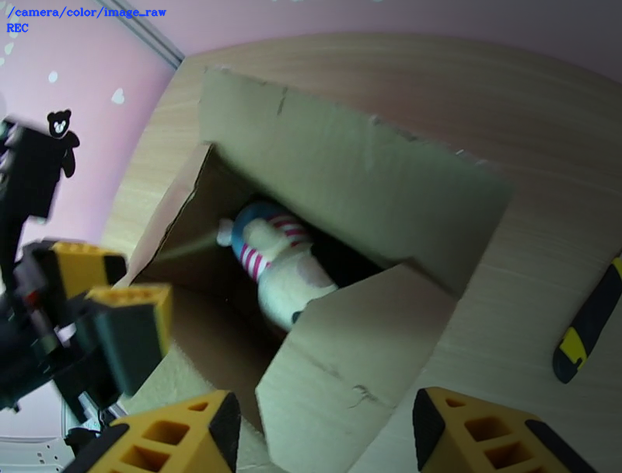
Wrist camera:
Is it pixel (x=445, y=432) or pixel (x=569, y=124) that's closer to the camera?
pixel (x=445, y=432)
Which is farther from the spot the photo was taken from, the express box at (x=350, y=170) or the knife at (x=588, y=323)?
the knife
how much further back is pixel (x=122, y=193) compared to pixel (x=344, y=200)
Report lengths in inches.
14.6 inches
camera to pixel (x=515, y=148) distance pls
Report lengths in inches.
12.2 inches
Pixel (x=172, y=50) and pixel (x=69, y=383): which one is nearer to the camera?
pixel (x=69, y=383)
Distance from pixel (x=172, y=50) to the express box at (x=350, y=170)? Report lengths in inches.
27.2 inches
